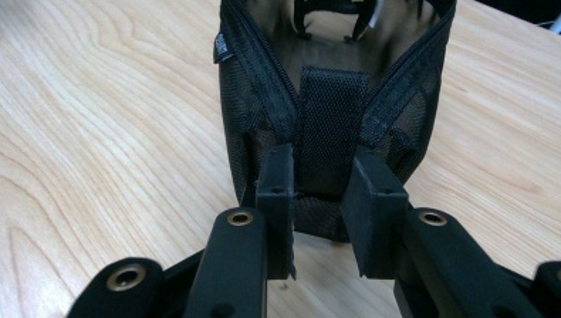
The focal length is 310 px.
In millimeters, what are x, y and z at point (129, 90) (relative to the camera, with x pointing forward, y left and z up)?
(209, 101, 47)

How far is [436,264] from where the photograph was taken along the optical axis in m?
0.06

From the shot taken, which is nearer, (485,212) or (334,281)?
(334,281)

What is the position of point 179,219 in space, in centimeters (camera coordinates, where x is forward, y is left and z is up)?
(15.2, 4.9, -2.9)

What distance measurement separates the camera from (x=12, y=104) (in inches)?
7.58

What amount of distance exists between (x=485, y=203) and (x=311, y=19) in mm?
188

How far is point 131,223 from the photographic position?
148mm

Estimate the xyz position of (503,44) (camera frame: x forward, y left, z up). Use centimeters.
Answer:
(29.9, -22.2, 11.4)

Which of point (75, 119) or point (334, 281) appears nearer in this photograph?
point (334, 281)

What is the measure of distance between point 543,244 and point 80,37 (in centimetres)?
33.9

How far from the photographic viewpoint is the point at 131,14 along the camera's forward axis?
273mm

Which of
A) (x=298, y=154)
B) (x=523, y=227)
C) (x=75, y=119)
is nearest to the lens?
(x=298, y=154)

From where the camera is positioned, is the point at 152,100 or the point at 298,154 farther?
the point at 152,100

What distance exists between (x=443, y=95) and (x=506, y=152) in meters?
0.06

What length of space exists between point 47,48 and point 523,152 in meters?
0.35

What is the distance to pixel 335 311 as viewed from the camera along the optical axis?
0.426 feet

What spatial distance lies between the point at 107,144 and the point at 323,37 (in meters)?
0.18

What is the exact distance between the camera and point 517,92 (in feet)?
0.80

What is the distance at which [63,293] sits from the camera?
127 millimetres

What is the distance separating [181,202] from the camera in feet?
0.52

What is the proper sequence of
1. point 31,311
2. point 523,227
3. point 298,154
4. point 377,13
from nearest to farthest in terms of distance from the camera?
point 298,154 < point 31,311 < point 523,227 < point 377,13

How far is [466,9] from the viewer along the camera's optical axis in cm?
34.7

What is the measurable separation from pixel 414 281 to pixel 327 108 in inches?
1.87
